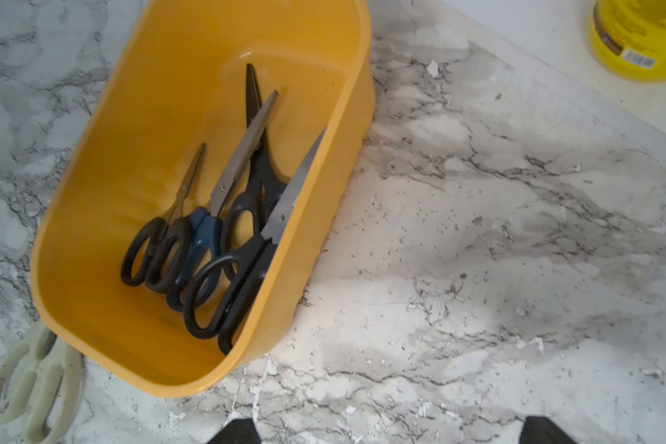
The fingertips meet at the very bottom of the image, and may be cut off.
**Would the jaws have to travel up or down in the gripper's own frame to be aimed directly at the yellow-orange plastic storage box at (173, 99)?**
up

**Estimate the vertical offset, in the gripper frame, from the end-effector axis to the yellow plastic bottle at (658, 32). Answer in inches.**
up 4.5

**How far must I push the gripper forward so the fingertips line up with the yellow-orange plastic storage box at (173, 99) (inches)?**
7.4

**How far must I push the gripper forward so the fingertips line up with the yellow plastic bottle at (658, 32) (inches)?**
4.7

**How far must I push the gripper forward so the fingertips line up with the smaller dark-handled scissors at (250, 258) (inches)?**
4.6

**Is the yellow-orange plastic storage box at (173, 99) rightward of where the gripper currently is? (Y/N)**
N

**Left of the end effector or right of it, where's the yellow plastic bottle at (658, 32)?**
right

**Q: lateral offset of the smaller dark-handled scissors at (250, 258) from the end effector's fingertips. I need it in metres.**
left 0.085

